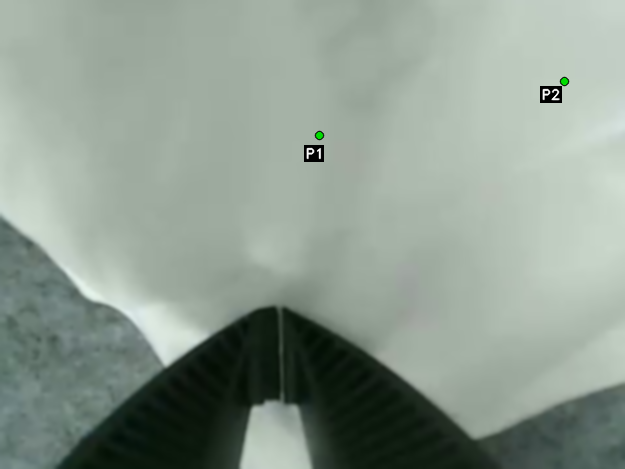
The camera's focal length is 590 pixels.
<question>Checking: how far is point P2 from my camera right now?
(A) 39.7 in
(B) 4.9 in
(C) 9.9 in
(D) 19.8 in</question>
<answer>(B)</answer>
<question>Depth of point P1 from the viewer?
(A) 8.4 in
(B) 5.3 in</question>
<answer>(B)</answer>
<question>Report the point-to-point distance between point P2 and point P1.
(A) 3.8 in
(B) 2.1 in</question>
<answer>(B)</answer>
